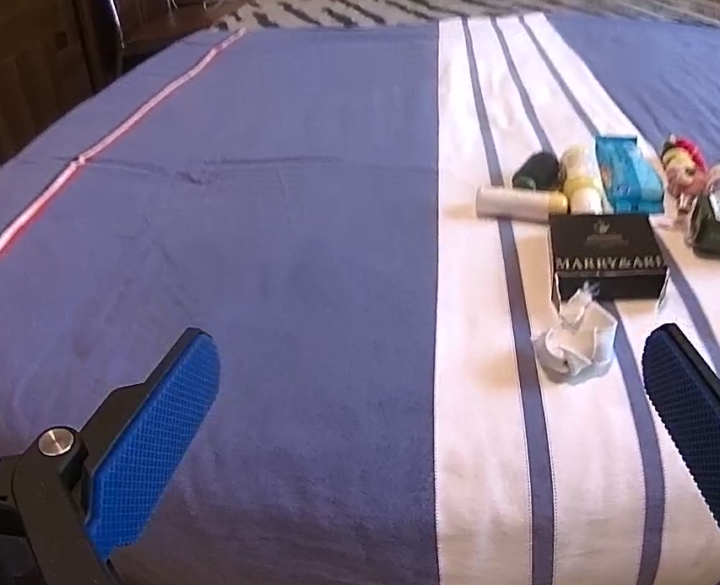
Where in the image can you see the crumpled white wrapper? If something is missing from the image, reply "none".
(576, 349)
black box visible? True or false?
true
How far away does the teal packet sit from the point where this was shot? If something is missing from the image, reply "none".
Close to 35.5 centimetres.
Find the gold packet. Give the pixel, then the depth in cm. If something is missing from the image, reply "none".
none
